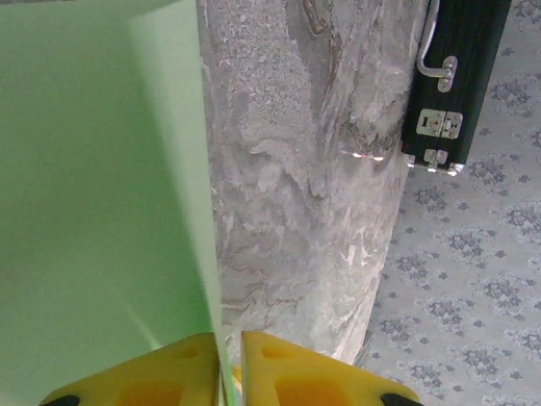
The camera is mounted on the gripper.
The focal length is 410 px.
[request] Give me the in-plane correction for aiming the gripper at the paper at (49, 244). Measure in metres.
[reply] left 0.044; up 0.019
[request] gripper pushed 0.034 metres where it points... still short of the paper? (Y/N)
[reply] N.
